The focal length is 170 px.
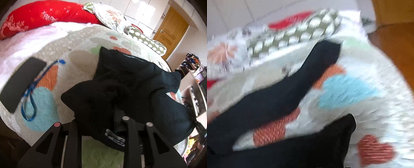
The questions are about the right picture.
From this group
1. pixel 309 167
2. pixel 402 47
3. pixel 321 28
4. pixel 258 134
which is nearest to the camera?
pixel 309 167

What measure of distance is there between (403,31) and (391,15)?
49.9 cm

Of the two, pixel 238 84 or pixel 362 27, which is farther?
pixel 362 27

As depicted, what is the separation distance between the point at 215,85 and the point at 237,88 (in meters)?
0.323

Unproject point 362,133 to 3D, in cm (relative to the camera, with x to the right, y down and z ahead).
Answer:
(6.3, 5.9, 18.9)

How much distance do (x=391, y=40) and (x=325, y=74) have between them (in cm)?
188.9

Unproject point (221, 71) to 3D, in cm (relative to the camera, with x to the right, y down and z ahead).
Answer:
(-42.6, -8.6, 73.3)

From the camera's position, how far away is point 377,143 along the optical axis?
173 mm

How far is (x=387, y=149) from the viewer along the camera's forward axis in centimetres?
16.4

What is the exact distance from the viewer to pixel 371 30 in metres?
2.333

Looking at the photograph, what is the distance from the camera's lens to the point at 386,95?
253 mm

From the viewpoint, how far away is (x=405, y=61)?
1.345m

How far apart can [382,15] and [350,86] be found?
2.670m

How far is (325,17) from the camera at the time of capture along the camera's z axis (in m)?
0.614

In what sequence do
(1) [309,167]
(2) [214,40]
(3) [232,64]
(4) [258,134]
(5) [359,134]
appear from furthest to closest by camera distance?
1. (2) [214,40]
2. (3) [232,64]
3. (4) [258,134]
4. (5) [359,134]
5. (1) [309,167]

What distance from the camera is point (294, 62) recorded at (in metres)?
0.483

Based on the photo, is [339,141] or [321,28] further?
[321,28]

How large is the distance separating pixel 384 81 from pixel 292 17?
41.66 inches

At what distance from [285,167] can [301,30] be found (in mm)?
571

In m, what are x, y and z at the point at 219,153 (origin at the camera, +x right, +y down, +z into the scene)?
(-0.161, 0.106, 0.239)

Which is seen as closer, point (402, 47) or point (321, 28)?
point (321, 28)

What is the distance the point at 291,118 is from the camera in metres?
0.260

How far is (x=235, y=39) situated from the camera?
0.862 metres
